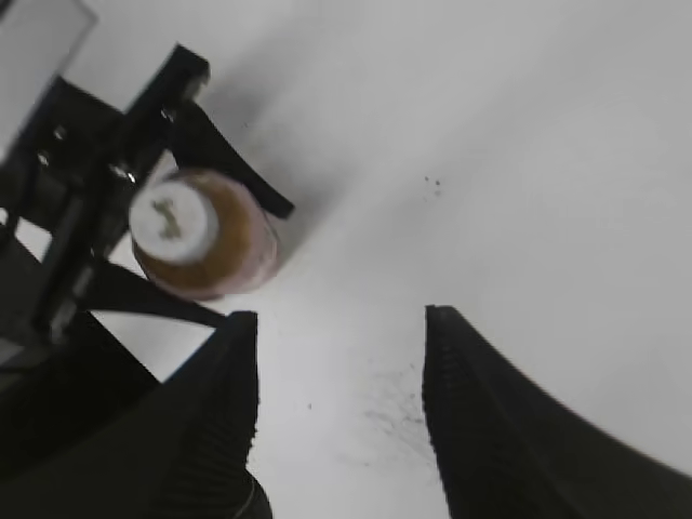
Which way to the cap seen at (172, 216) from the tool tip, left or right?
left
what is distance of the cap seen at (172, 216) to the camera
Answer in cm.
22.5 centimeters
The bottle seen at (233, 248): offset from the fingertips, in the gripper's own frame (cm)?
5.0 centimeters left, then 3.4 centimeters down, then 12.9 centimeters forward
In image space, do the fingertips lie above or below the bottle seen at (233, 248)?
below
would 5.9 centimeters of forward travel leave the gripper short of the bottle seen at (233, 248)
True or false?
true
